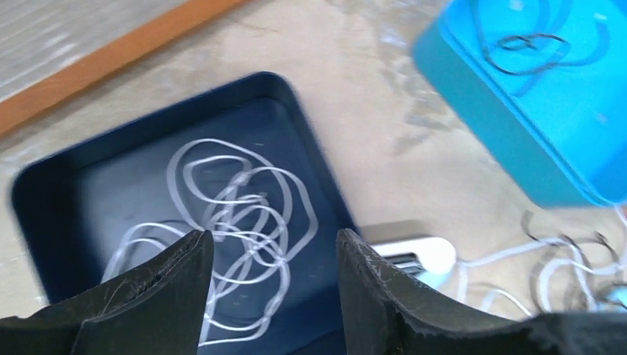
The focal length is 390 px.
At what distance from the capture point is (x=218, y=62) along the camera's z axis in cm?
29.7

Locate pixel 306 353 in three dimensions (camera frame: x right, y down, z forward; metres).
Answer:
(-0.005, 0.122, 0.267)

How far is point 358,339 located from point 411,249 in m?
0.18

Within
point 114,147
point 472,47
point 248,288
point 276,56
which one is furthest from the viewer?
point 472,47

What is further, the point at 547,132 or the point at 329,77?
the point at 547,132

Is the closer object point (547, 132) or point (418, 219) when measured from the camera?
point (418, 219)

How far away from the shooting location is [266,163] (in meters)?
0.29

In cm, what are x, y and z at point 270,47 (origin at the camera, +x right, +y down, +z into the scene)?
(-3.5, -10.4, 30.4)

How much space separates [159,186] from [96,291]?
208 millimetres

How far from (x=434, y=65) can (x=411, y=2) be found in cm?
6.8

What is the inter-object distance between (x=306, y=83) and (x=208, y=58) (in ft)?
0.26

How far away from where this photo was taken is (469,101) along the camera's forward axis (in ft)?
0.98

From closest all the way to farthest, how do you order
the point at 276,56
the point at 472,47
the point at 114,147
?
the point at 114,147 < the point at 276,56 < the point at 472,47

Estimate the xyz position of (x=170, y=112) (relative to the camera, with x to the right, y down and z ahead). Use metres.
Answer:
(-0.091, -0.041, 0.240)

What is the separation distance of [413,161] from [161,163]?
19.5 centimetres

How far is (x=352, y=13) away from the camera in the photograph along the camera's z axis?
31.8cm

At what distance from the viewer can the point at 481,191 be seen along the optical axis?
1.044 ft

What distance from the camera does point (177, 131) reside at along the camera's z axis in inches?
11.08

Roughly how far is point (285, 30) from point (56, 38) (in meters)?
0.17

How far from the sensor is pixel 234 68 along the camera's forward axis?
29.8 centimetres

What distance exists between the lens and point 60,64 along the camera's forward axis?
10.93 inches

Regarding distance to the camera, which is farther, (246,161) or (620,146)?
(620,146)

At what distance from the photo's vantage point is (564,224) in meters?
0.33
